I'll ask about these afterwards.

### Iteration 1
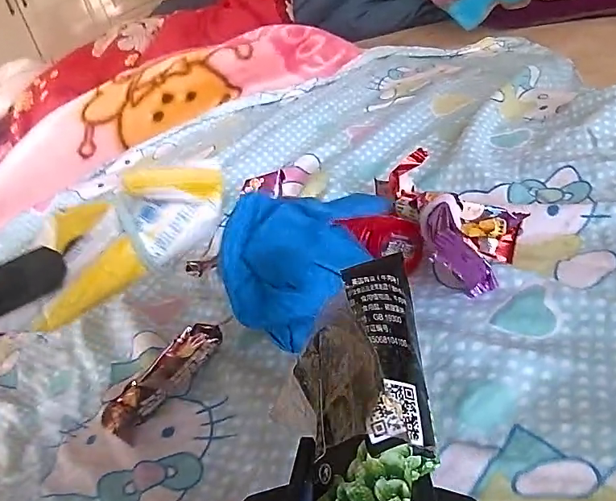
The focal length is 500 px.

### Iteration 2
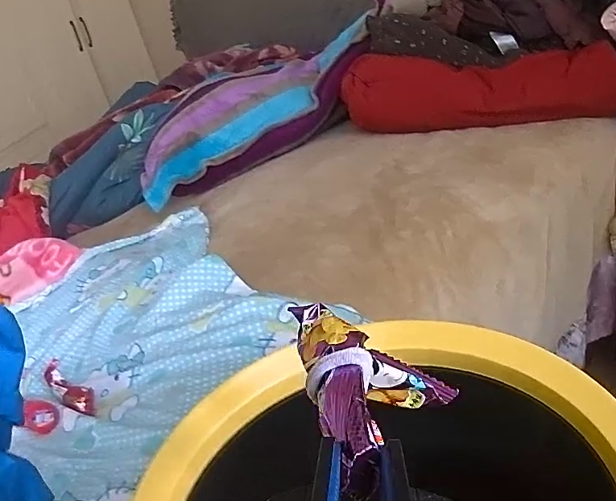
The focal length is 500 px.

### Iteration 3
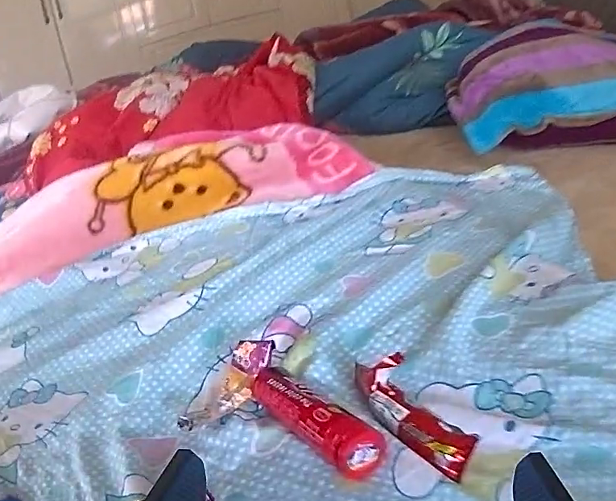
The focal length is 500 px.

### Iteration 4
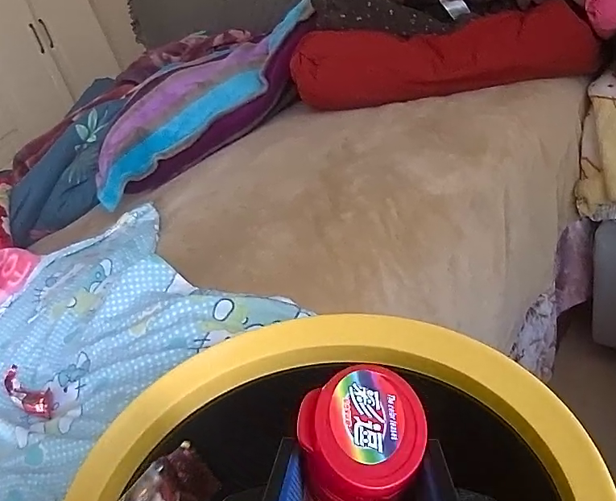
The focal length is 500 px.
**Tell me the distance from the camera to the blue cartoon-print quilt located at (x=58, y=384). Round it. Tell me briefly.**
Somewhere near 43 cm.

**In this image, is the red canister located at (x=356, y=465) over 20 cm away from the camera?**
nope

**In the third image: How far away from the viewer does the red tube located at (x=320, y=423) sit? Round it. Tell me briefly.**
Roughly 26 cm from the viewpoint.

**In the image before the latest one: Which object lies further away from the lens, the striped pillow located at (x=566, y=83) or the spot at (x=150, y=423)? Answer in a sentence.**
That's the striped pillow located at (x=566, y=83).

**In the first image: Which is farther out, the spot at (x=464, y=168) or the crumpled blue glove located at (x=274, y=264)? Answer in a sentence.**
The spot at (x=464, y=168) is more distant.

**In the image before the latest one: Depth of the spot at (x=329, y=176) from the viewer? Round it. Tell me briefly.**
About 61 cm.

